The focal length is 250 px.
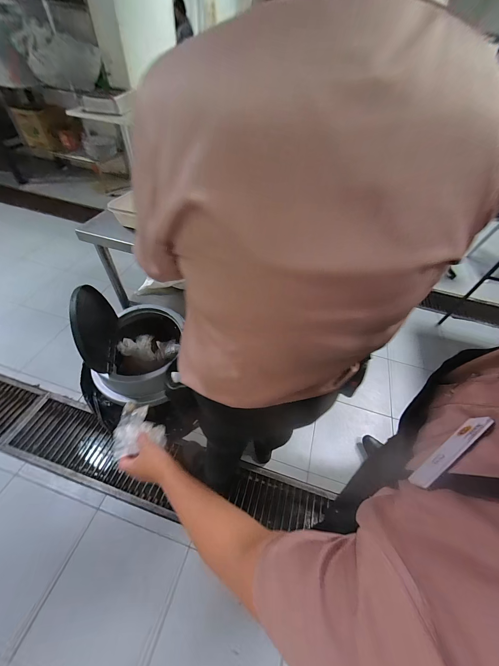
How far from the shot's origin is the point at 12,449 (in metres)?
1.186

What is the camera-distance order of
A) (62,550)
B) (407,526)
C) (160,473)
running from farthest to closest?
1. (62,550)
2. (160,473)
3. (407,526)

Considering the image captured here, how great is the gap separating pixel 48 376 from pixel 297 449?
1445 millimetres

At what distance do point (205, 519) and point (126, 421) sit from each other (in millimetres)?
286

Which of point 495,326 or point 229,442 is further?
point 495,326

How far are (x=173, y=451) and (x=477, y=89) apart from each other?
1.337m

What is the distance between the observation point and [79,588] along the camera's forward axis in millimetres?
966

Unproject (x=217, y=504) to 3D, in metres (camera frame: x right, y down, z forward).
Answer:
(-0.047, 0.250, 0.371)

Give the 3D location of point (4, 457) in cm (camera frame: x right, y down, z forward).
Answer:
(-111.8, 56.6, 115.6)

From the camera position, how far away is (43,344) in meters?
1.601

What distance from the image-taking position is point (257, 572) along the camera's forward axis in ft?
0.804

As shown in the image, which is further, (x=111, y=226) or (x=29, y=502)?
(x=29, y=502)

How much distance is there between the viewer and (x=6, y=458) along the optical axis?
1.150 meters

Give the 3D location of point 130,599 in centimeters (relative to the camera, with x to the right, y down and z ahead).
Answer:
(-47.6, 106.8, 101.7)

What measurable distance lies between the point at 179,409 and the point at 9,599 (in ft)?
2.986

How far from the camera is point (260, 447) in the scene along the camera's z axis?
123.8 cm

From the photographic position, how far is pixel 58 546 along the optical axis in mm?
1002

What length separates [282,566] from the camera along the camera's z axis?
22.4 cm

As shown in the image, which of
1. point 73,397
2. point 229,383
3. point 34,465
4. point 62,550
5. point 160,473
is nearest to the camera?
point 229,383

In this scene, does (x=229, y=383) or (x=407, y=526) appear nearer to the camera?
(x=407, y=526)

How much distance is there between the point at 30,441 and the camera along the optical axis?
1241 mm

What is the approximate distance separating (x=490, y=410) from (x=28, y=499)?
5.172 feet

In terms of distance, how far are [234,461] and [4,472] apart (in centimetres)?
101.2
